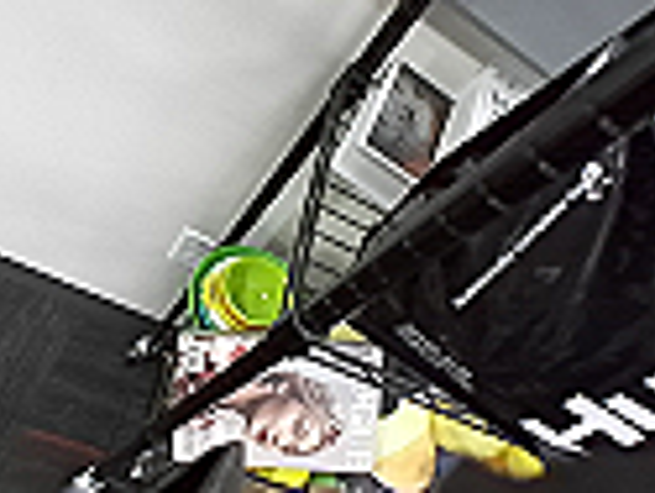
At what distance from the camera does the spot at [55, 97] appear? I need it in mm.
It's about 722 millimetres away.
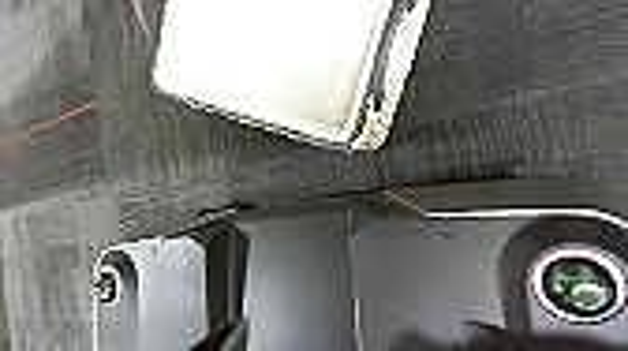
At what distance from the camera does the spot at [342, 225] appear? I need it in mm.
It's about 375 millimetres away.
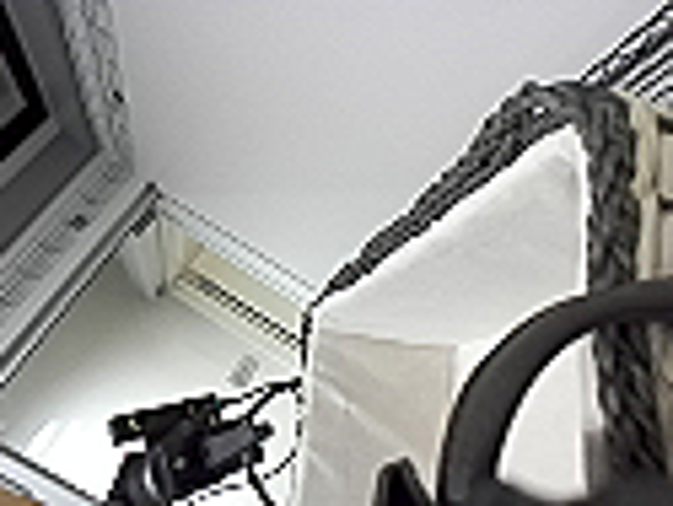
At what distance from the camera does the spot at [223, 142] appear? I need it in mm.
It's about 1177 millimetres away.
